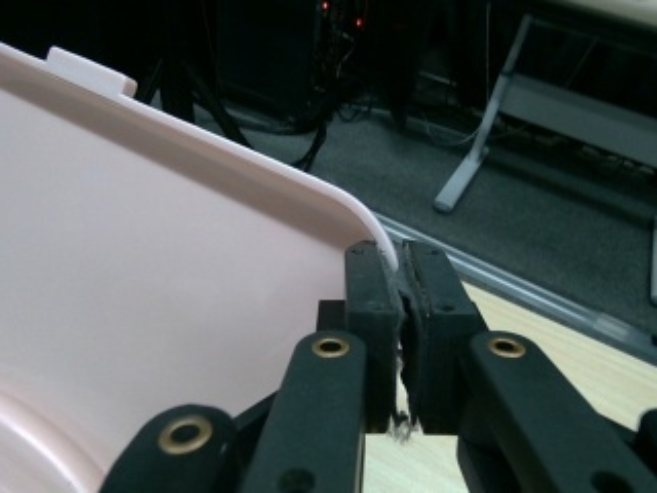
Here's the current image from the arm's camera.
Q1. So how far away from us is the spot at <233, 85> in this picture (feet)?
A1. 5.8 feet

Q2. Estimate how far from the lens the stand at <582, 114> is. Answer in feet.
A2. 5.1 feet

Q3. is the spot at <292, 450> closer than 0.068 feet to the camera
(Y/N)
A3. N

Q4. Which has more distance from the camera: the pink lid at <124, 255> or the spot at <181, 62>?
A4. The spot at <181, 62>

